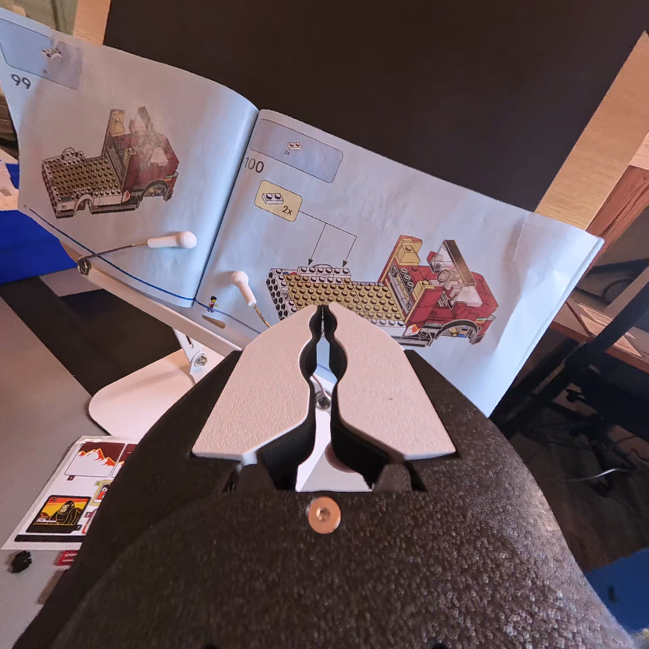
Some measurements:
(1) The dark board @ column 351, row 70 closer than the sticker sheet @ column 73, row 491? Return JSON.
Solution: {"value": true}
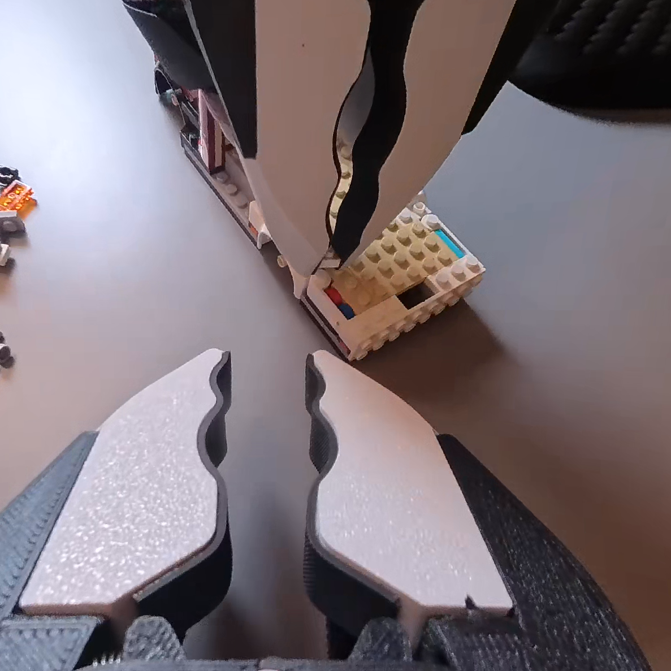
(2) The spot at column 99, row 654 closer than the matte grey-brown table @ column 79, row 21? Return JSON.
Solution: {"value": true}
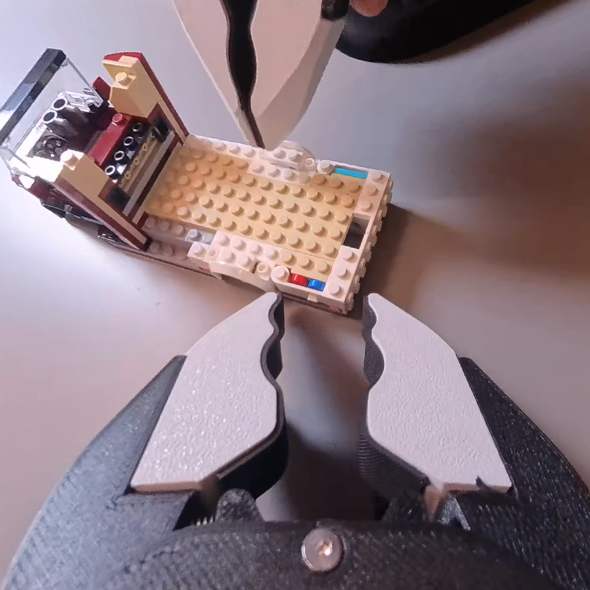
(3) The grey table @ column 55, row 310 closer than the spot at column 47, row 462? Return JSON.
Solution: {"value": false}
